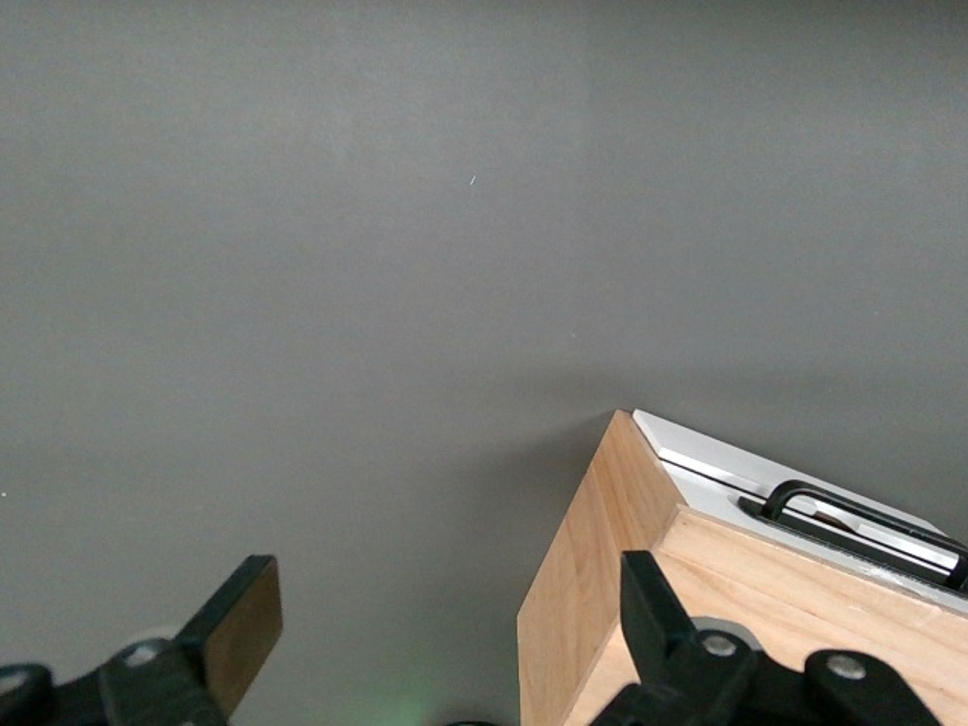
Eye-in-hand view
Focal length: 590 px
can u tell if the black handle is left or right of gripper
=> right
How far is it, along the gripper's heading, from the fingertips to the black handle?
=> ~9.9 inches
